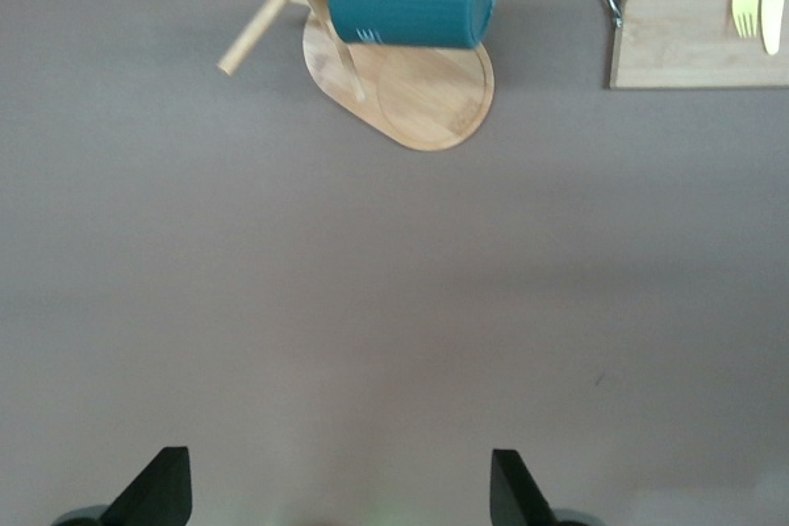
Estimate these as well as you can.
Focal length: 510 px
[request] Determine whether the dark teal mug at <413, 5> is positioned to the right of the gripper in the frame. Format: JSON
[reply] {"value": true}
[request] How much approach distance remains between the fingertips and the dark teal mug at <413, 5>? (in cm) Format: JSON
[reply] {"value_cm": 17.9}
